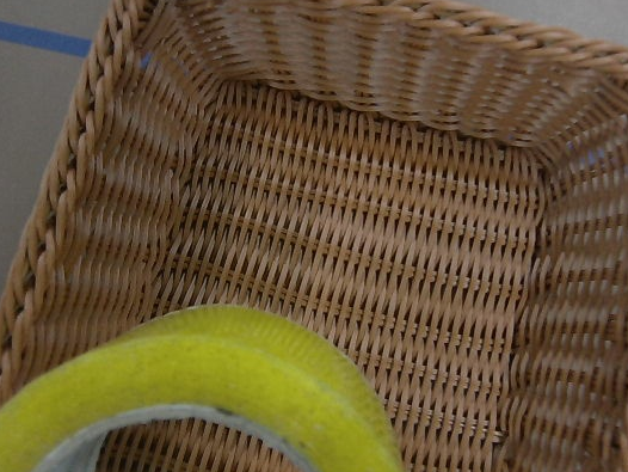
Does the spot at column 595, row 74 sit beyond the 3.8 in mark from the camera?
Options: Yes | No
Yes

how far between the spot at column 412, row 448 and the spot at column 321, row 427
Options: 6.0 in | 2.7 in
6.0 in

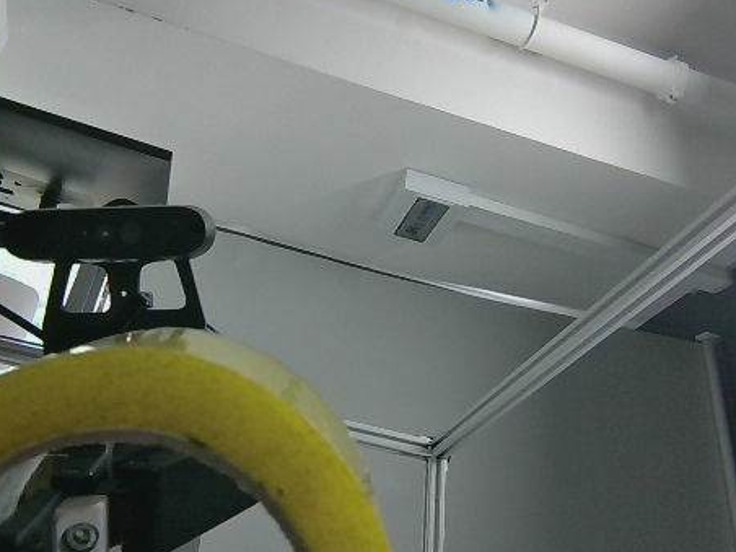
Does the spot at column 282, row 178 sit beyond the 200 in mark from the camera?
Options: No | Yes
No

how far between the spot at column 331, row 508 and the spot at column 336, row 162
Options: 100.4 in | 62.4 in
100.4 in

